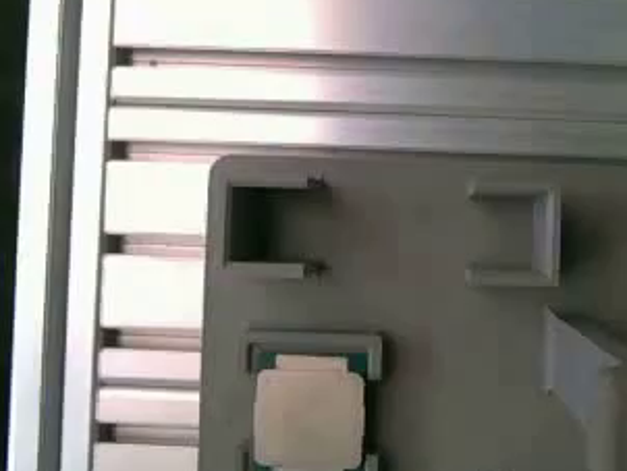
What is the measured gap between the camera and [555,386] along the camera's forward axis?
0.323 m

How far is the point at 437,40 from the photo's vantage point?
342mm

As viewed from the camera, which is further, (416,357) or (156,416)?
(156,416)

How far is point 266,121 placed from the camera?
1.161 ft

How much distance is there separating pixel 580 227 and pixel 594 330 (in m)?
0.054

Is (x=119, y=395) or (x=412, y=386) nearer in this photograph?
(x=412, y=386)

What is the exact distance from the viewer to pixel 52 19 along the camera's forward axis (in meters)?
0.364

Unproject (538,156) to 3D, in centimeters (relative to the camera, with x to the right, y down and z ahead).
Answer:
(9.5, -3.3, 33.7)

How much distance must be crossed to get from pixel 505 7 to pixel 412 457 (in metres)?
0.192

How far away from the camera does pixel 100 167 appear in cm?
36.4

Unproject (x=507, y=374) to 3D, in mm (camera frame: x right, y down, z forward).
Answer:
(80, 57, 334)

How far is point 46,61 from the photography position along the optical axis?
1.199ft

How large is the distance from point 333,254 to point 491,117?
8.8 cm

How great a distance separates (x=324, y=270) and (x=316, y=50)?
3.66 inches

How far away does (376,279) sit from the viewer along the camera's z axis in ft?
1.119

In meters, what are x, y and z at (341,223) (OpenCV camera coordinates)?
(0.012, -0.005, 0.343)

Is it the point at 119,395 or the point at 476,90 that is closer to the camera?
the point at 476,90

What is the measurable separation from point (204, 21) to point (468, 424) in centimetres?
20.2

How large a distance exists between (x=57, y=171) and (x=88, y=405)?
10.0 centimetres

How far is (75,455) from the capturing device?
368 mm

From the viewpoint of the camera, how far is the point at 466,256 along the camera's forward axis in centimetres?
33.6
